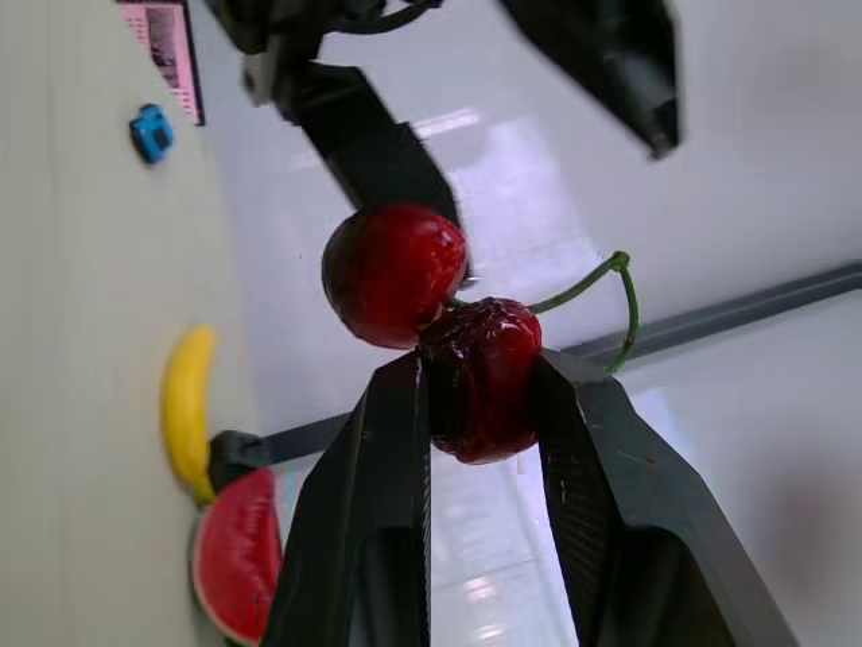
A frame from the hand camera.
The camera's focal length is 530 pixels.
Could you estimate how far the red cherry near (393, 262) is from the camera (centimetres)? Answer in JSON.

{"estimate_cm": 9.7}

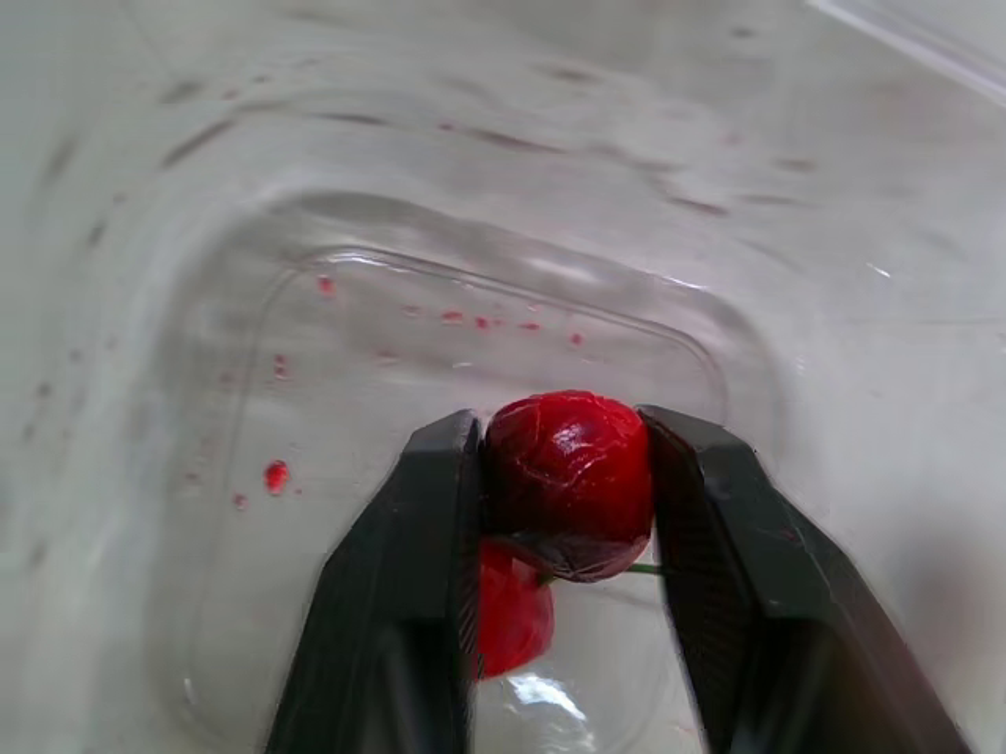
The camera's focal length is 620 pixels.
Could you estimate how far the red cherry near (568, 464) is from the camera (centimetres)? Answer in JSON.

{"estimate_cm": 8.4}

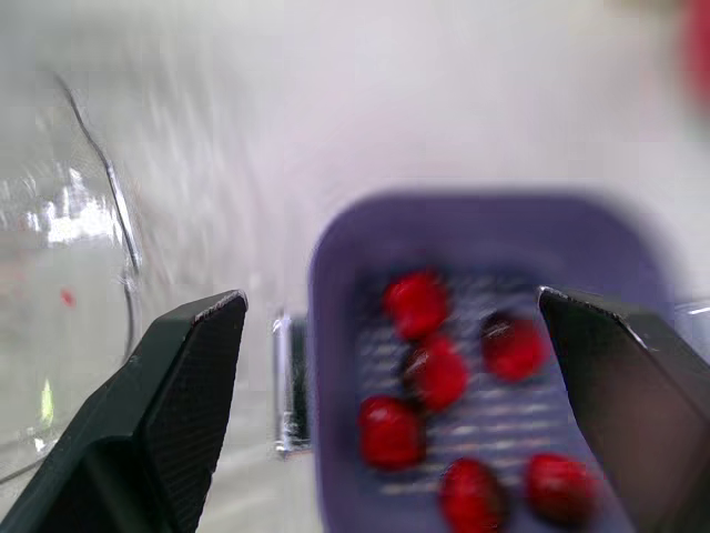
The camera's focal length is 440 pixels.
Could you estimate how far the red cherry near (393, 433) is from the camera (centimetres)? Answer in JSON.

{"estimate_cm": 18.1}

